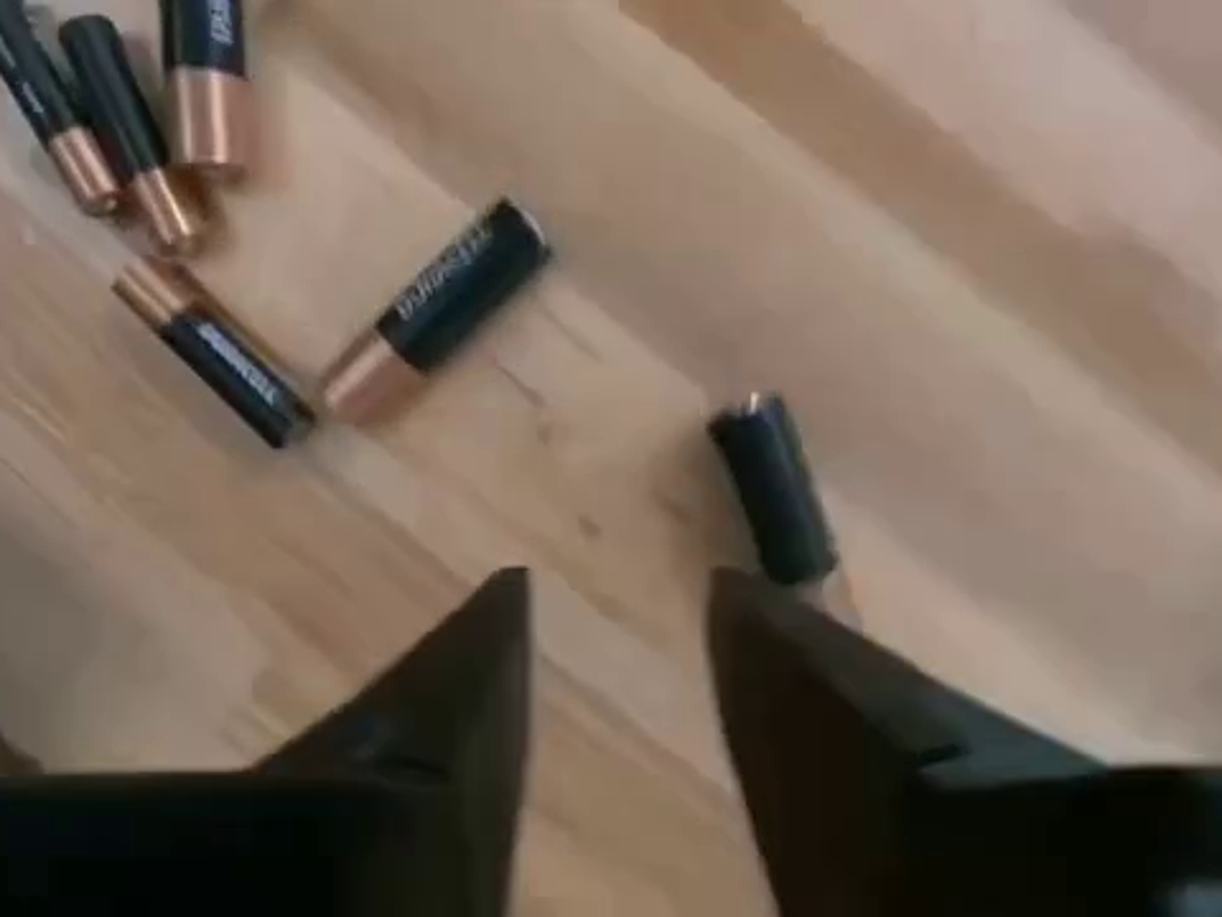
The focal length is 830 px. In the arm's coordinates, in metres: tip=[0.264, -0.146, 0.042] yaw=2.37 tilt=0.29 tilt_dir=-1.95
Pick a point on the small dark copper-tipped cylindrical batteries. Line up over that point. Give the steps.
Small dark copper-tipped cylindrical batteries: at (169, 210)
Going straight down, the gripper lands at: (635, 536)
Error right in the picture ≈ -0.086 m
Error up in the picture ≈ 0.061 m
Picture right, in the arm's axes = (cos(yaw), sin(yaw)) = (cos(2.37), sin(2.37)) = (-0.717, 0.697)
Picture up, in the arm's axes = (-sin(yaw), cos(yaw)) = (-0.697, -0.717)
Move = error right × picture right + error up × picture up = -0.086 × (-0.717, 0.697) + 0.061 × (-0.697, -0.717) = (0.019, -0.104) m
Goal = tip + move = (0.264, -0.146) + (0.019, -0.104) = (0.283, -0.250) m
Length of the move = √(0.019² + (-0.104)²) = 0.106 m
Lined up before moving (within 0.02 m)? 0.106 ≥ 0.02, so no
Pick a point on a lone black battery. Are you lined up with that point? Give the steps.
Lone black battery: at (772, 492)
Going straight down, the gripper lands at: (635, 536)
Error right in the picture ≈ 0.025 m
Error up in the picture ≈ 0.010 m
Picture right, in the arm's axes = (cos(yaw), sin(yaw)) = (cos(2.37), sin(2.37)) = (-0.717, 0.697)
Picture up, in the arm's axes = (-sin(yaw), cos(yaw)) = (-0.697, -0.717)
Move = error right × picture right + error up × picture up = 0.025 × (-0.717, 0.697) + 0.010 × (-0.697, -0.717) = (-0.025, 0.010) m
Goal = tip + move = (0.264, -0.146) + (-0.025, 0.010) = (0.239, -0.136) m
Length of the move = √((-0.025)² + 0.010²) = 0.027 m
Lined up (within 0.02 m)? 0.027 ≥ 0.02, so no
